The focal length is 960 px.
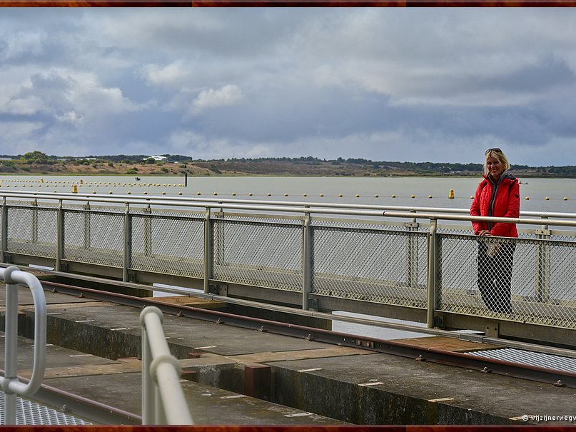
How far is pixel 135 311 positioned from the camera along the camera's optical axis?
11944 mm

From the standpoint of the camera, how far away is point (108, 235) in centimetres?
1499

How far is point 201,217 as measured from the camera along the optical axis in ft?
42.6

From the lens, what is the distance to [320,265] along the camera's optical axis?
1112 centimetres

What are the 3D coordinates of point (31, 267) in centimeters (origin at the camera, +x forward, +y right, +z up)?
(1677, -444, -89)

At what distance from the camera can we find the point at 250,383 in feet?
26.6

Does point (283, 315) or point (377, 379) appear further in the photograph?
point (283, 315)

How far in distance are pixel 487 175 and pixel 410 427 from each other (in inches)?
230

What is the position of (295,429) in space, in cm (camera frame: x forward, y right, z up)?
(414, 3, -92)

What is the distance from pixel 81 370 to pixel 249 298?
4354 mm

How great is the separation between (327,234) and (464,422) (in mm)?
4722

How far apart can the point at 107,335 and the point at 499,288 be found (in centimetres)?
416

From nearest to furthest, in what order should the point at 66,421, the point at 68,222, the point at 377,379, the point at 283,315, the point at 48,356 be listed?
the point at 66,421 < the point at 377,379 < the point at 48,356 < the point at 283,315 < the point at 68,222

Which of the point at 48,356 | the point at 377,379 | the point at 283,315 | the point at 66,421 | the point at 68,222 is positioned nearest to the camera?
the point at 66,421

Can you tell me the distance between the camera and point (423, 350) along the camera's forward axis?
28.1 feet

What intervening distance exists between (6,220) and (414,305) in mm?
10370

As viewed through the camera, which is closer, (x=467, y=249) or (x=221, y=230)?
(x=467, y=249)

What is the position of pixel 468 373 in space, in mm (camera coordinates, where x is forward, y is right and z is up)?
(7944, 1490, -1296)

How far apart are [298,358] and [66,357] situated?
7.47 feet

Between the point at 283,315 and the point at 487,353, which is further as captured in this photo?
the point at 283,315

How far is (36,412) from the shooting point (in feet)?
20.8

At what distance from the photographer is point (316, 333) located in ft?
32.0

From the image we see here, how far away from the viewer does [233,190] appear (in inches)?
2886
